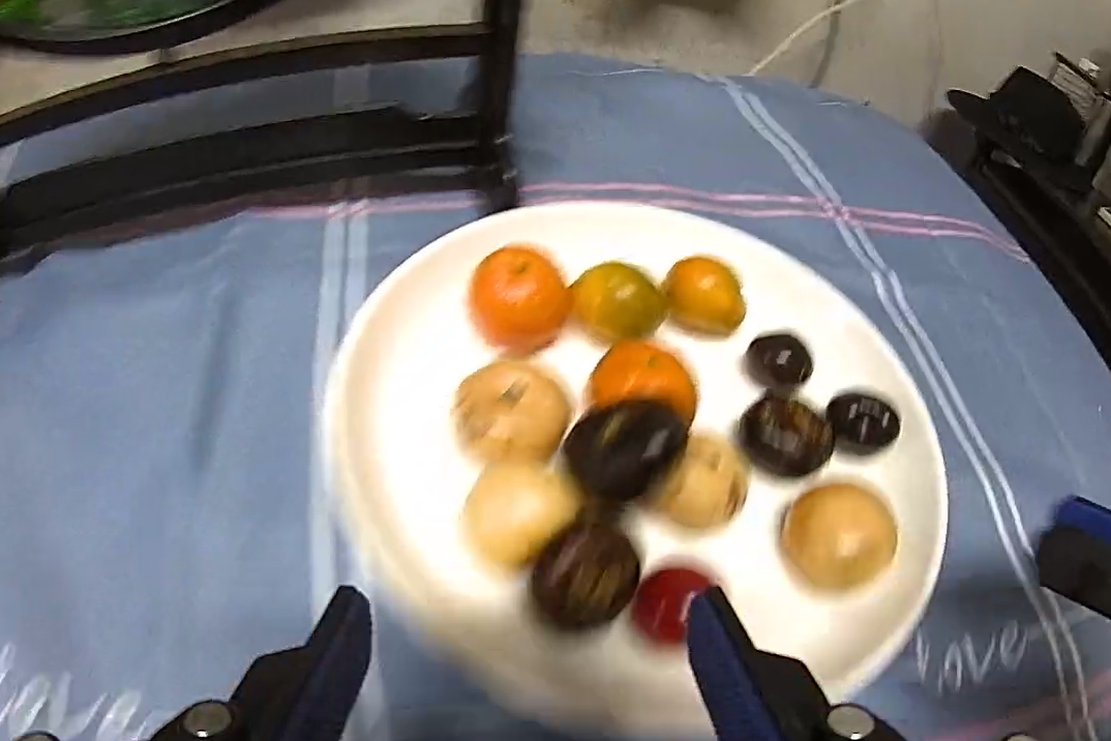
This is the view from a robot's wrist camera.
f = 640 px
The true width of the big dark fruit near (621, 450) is 38 millimetres.
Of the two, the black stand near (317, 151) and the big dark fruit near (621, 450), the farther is the black stand.
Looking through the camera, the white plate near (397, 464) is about 235 millimetres away.
